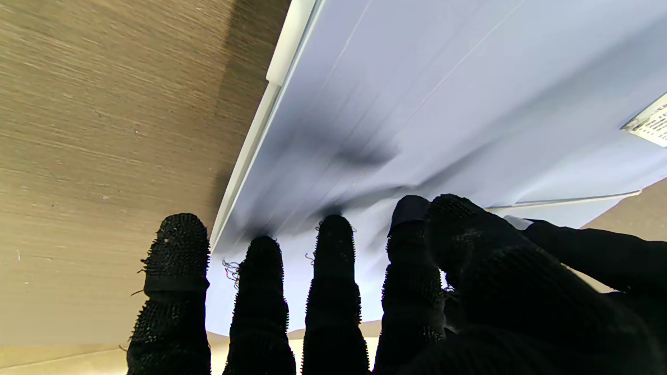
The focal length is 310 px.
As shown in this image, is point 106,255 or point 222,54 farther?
point 106,255

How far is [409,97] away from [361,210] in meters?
0.063

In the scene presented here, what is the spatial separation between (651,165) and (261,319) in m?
0.236

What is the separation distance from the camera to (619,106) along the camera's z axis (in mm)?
137

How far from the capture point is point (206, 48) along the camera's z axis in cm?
9.8

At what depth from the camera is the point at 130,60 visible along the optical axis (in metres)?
0.096

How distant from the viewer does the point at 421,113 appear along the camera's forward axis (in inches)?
4.34

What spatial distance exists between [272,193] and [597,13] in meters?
0.129

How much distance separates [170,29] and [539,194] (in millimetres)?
194

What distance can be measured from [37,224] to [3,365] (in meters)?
0.308

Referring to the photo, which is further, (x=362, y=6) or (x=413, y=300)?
(x=413, y=300)

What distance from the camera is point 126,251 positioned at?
18.2cm

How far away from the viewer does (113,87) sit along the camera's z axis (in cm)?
10.2

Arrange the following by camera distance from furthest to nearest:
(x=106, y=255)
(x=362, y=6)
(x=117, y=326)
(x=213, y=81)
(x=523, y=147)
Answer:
1. (x=117, y=326)
2. (x=106, y=255)
3. (x=523, y=147)
4. (x=213, y=81)
5. (x=362, y=6)

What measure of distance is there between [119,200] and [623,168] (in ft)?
0.909

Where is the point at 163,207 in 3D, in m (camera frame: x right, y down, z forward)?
(-0.089, 0.010, 0.156)

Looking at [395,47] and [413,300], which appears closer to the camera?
[395,47]

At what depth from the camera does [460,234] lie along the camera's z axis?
3.05 inches

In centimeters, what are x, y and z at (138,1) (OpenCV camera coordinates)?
(-5.6, -5.3, 8.4)

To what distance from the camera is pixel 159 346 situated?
8.4 centimetres

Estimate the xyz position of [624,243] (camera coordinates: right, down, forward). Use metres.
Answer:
(0.132, 0.026, 0.143)

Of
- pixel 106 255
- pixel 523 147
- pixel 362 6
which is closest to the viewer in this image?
pixel 362 6

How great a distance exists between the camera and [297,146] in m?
0.108
